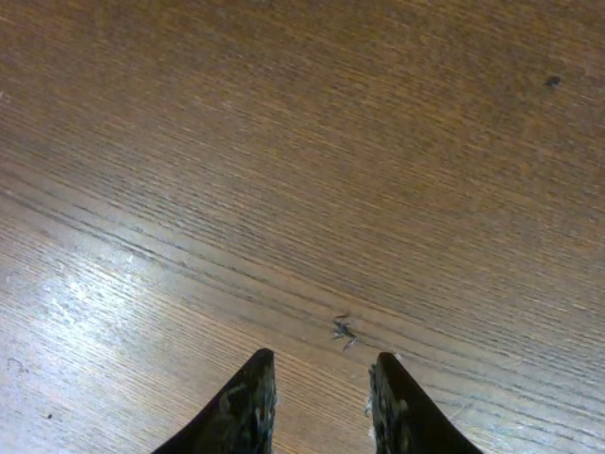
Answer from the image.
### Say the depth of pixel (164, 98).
181mm.

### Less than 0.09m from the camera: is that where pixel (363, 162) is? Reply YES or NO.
NO.

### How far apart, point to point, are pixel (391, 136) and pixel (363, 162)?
15mm.

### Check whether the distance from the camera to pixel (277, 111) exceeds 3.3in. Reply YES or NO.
YES.

